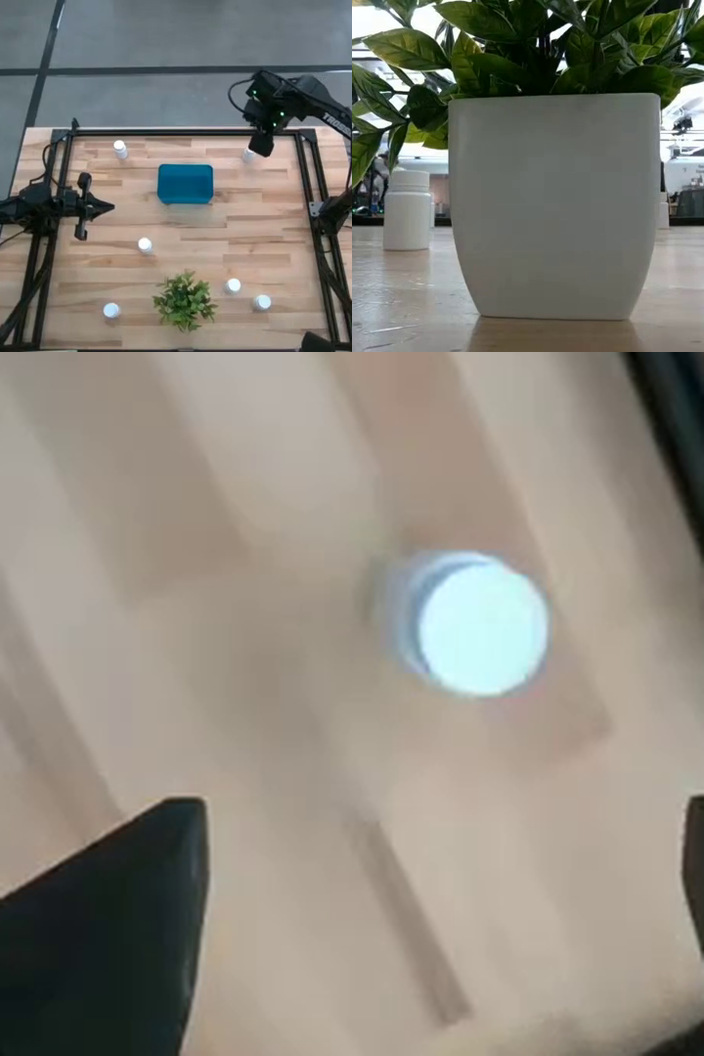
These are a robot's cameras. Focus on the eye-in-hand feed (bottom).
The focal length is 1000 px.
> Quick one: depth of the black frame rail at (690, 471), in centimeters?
It's roughly 32.9 centimeters from the lens.
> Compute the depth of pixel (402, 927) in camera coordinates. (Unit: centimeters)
Approximately 35.6 centimeters.
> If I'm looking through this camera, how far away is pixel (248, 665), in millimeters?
It's roughly 333 millimeters from the lens.
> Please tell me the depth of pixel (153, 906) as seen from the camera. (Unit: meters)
About 0.087 meters.
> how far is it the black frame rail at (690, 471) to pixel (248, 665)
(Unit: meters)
~0.160 meters
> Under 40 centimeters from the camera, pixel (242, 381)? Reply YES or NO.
YES.
